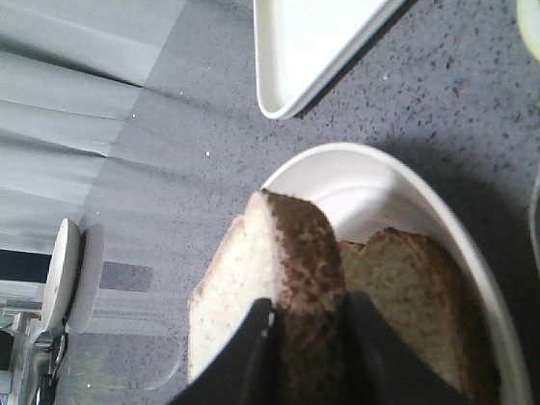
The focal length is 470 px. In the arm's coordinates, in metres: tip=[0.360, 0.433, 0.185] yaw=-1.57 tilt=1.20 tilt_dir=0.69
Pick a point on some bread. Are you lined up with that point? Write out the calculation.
Bread: at (412, 280)
Where the gripper would land, going straight down: (444, 343)
Gap right in the image ≈ -0.008 m
Gap up in the image ≈ 0.020 m
Image right, in the arm's axes = (cos(yaw), sin(yaw)) = (cos(-1.57), sin(-1.57)) = (0.001, -1.000)
Image up, in the arm's axes = (-sin(yaw), cos(yaw)) = (1.000, 0.001)
Move = gap right * image right + gap up * image up = -0.008 * (0.001, -1.000) + 0.020 * (1.000, 0.001) = (0.020, 0.008) m
Target = tip + move = (0.360, 0.433) + (0.020, 0.008) = (0.380, 0.441) m
Length of the move = sqrt(0.020^2 + 0.008^2) = 0.022 m
Lined up (within 0.02 m)? 0.022 >= 0.02, so no
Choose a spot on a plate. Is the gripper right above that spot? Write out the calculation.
Plate: at (367, 192)
Where the gripper would land, going straight down: (444, 343)
Gap right in the image ≈ -0.035 m
Gap up in the image ≈ 0.064 m
Image right, in the arm's axes = (cos(yaw), sin(yaw)) = (cos(-1.57), sin(-1.57)) = (0.001, -1.000)
Image up, in the arm's axes = (-sin(yaw), cos(yaw)) = (1.000, 0.001)
Move = gap right * image right + gap up * image up = -0.035 * (0.001, -1.000) + 0.064 * (1.000, 0.001) = (0.064, 0.035) m
Target = tip + move = (0.360, 0.433) + (0.064, 0.035) = (0.424, 0.468) m
Length of the move = sqrt(0.064^2 + 0.035^2) = 0.073 m
Lined up (within 0.02 m)? 0.073 >= 0.02, so no
